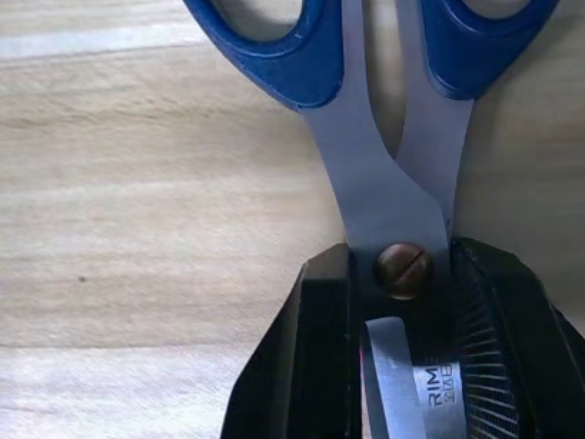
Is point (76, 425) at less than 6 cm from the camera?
No
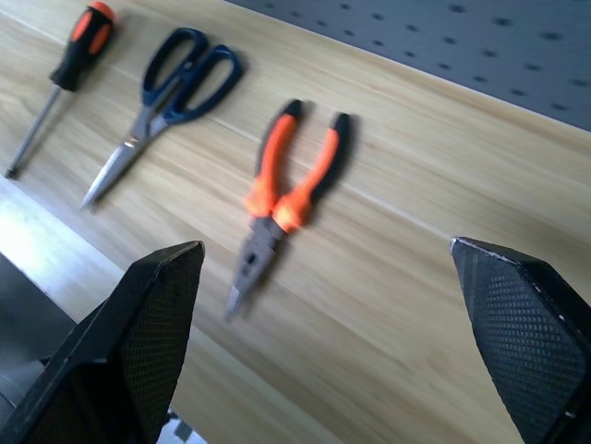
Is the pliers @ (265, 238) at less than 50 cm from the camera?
Yes
